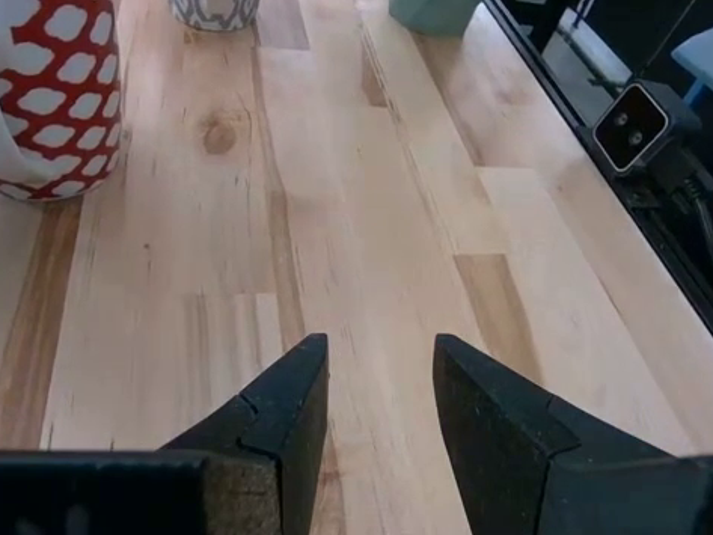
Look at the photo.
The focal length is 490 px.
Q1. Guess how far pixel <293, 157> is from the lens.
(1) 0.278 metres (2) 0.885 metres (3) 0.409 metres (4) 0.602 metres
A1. 1

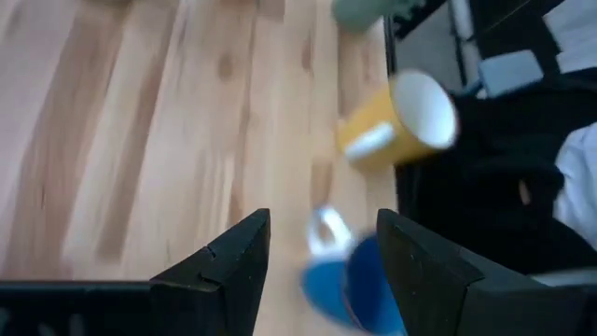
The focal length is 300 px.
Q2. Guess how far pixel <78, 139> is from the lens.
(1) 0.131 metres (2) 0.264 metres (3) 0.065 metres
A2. 2

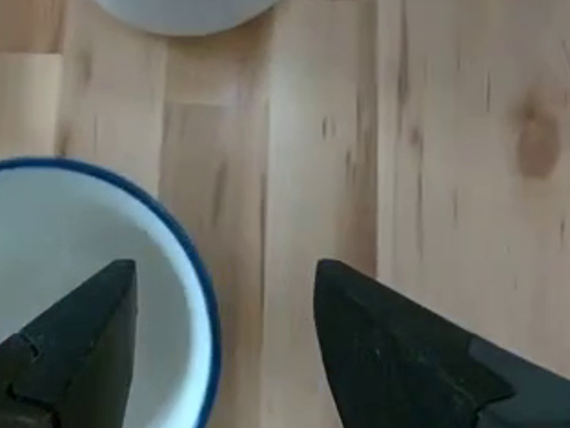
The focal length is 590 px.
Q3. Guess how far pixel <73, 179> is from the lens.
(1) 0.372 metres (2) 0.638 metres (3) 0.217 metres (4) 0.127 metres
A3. 4

